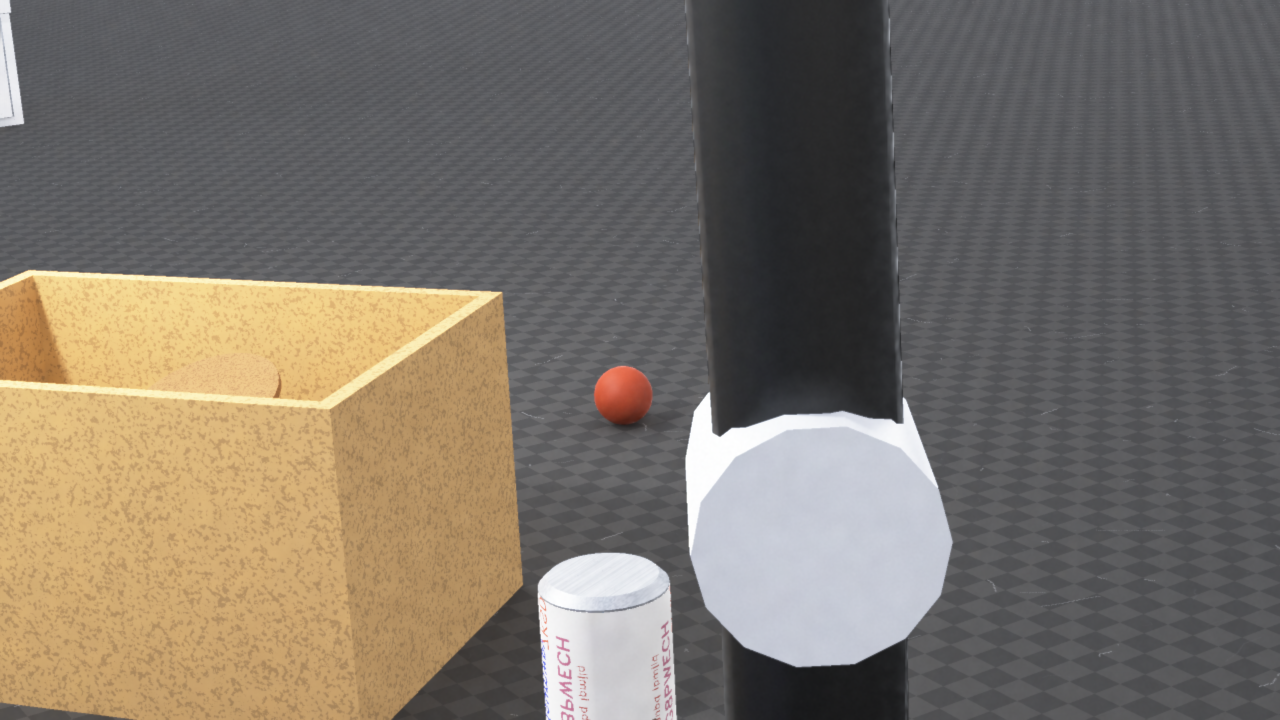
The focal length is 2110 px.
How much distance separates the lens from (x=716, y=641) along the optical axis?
109.8 centimetres

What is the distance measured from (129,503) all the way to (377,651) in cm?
13.8

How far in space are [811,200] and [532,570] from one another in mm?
564

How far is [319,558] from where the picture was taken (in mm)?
978

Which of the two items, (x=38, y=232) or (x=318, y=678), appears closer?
(x=318, y=678)

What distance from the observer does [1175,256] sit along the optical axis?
179.1 cm

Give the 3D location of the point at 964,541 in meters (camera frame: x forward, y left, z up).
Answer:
(1.211, -0.186, -0.104)

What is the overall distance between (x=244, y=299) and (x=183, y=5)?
2.749 metres

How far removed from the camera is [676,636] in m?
1.106

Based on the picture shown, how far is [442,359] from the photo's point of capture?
1064 millimetres

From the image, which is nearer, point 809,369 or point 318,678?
point 809,369

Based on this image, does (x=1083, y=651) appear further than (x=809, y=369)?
Yes

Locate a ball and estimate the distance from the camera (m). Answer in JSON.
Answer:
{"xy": [623, 395], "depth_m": 1.416}

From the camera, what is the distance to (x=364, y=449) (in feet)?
3.239

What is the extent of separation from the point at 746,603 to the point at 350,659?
340 millimetres

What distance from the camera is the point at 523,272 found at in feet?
6.060

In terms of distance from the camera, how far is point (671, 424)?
4.706 ft

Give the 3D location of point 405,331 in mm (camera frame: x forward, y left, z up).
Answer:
(1148, 128, 16)
